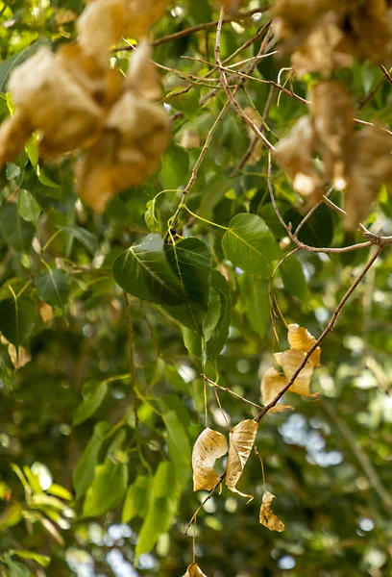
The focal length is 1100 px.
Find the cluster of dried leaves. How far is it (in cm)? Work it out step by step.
Location: (290, 367)
Edges: (270, 412), (308, 332)
Size in pixels = sqrt((308 - 270)**2 + (412 - 332)**2) = 89 px
True size ~ 7.2 cm
Distance from the camera = focal length * true size / size in pixels = 1100 * 7.2 / 89 = 89.0 cm
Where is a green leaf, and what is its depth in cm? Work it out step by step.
Location: (159, 508)
Edges: (136, 558), (172, 463)
Size in pixels = sqrt((172 - 136)**2 + (558 - 463)**2) = 102 px
True size ~ 10.5 cm
Distance from the camera = focal length * true size / size in pixels = 1100 * 10.5 / 102 = 113.2 cm
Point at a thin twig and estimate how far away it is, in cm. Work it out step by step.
Location: (322, 335)
Edges: (258, 421), (381, 246)
Size in pixels = sqrt((381 - 258)**2 + (421 - 246)**2) = 214 px
True size ~ 15.7 cm
Distance from the camera = focal length * true size / size in pixels = 1100 * 15.7 / 214 = 80.7 cm
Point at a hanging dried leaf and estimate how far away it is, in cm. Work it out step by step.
Location: (123, 151)
Edges: (85, 203), (156, 104)
Size in pixels = sqrt((156 - 85)**2 + (203 - 104)**2) = 122 px
True size ~ 5.4 cm
Distance from the camera = focal length * true size / size in pixels = 1100 * 5.4 / 122 = 48.7 cm
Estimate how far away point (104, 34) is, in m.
0.511
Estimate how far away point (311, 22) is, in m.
0.497
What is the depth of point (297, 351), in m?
0.894
